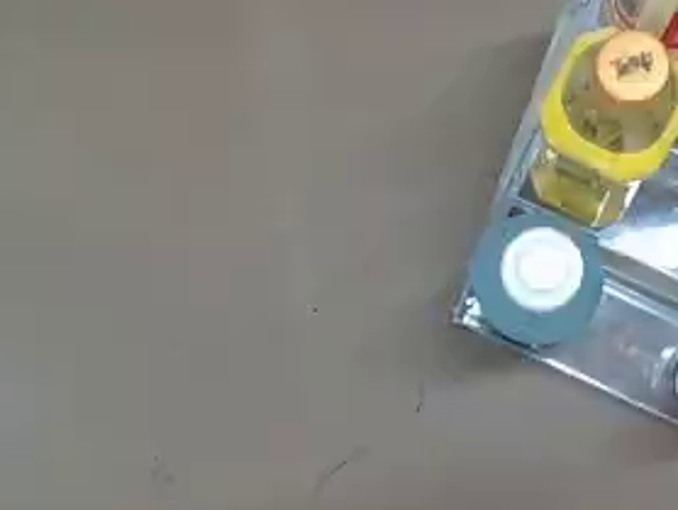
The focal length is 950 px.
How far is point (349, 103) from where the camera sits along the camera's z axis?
69.7 cm

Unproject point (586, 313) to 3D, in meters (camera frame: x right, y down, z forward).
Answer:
(0.125, 0.029, 0.467)

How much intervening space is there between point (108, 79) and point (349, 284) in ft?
0.752

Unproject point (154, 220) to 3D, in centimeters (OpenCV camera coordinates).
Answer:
(-12.7, -2.3, 71.2)

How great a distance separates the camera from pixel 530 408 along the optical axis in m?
0.649

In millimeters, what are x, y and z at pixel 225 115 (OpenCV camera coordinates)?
(-77, -98, 712)

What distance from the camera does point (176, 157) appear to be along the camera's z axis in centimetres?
71.5

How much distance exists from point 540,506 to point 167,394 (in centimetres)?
27.7

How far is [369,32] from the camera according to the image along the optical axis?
70.0cm

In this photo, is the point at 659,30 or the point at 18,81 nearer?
the point at 659,30

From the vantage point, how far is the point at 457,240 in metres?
0.672

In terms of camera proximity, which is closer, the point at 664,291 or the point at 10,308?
the point at 664,291

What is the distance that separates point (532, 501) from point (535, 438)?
0.147ft

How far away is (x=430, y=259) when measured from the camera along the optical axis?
673mm

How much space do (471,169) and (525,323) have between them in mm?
232

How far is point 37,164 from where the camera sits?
73.2cm

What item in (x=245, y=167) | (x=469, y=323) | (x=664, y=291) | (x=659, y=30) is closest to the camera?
(x=659, y=30)

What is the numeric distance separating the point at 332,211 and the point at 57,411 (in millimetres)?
243

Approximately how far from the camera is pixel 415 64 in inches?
27.22

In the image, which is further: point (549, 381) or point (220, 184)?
point (220, 184)

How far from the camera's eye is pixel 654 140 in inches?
15.54

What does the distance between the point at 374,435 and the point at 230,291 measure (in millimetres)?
145

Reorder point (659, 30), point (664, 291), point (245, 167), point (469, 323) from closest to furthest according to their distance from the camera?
point (659, 30)
point (664, 291)
point (469, 323)
point (245, 167)
